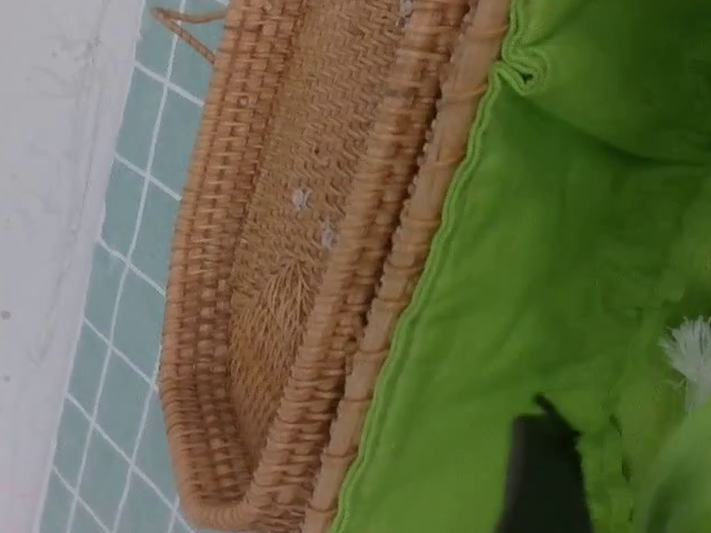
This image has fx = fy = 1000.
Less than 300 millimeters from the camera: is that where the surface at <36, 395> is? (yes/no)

no

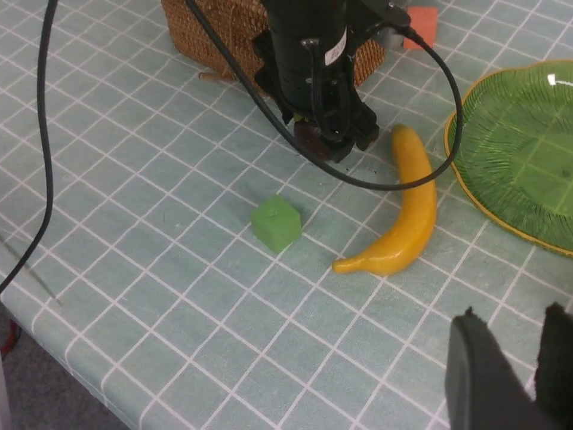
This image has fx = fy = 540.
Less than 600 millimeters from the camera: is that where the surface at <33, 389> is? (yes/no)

no

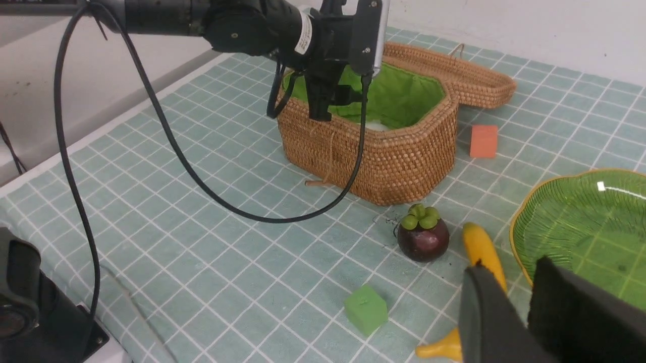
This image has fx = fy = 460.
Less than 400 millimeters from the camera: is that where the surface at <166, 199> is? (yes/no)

no

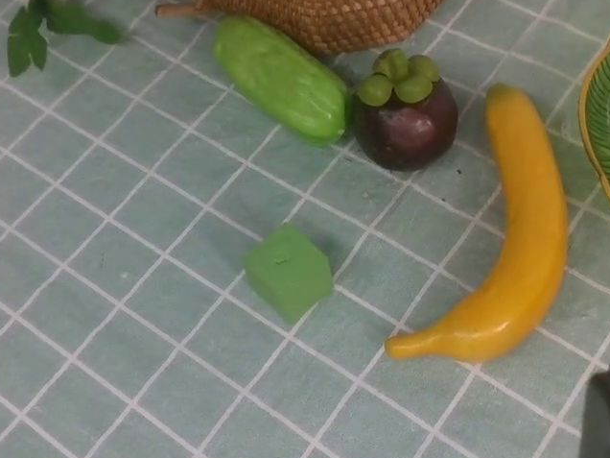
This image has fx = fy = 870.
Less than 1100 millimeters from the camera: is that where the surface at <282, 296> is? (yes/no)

yes

